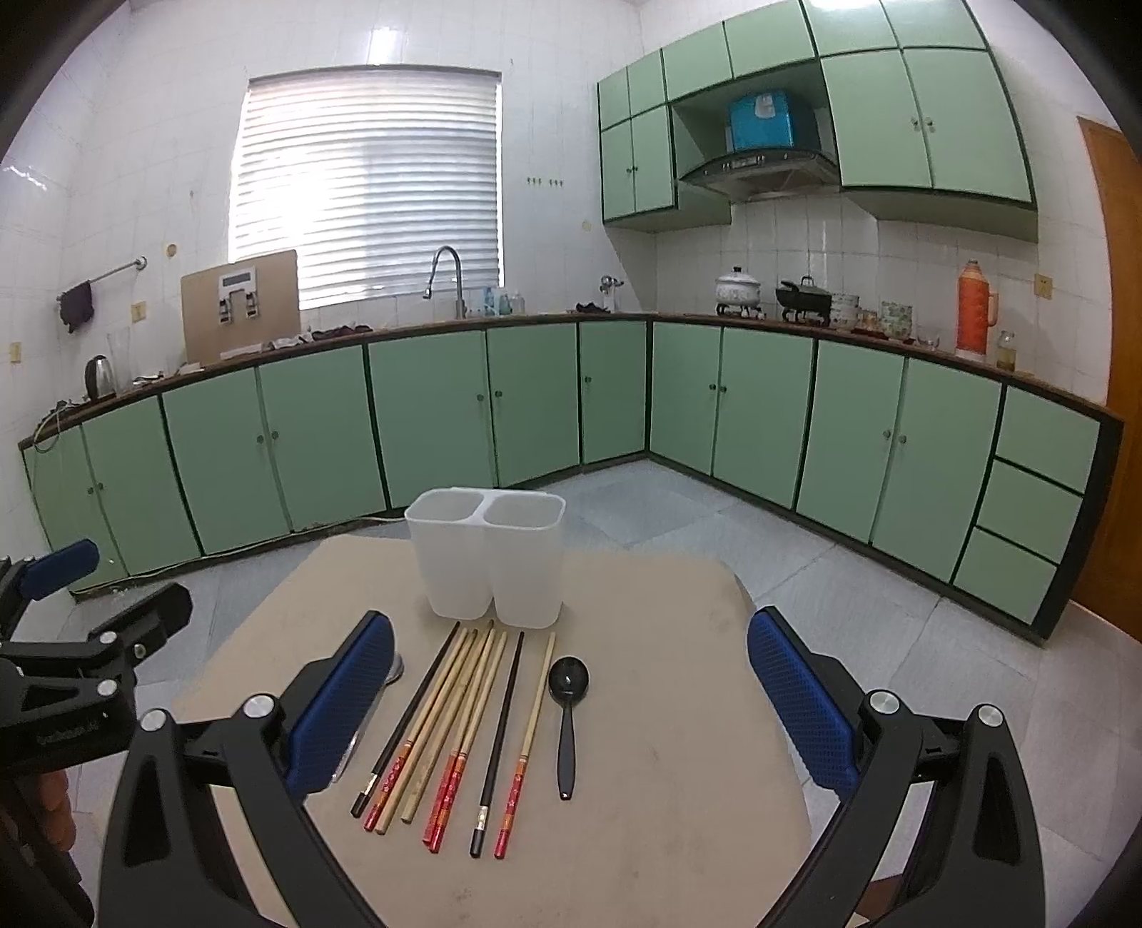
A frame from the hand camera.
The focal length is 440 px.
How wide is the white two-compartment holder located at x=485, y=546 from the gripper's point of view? Approx. 14.0 centimeters.
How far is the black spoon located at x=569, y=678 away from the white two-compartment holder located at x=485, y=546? Approx. 13.8 centimeters.
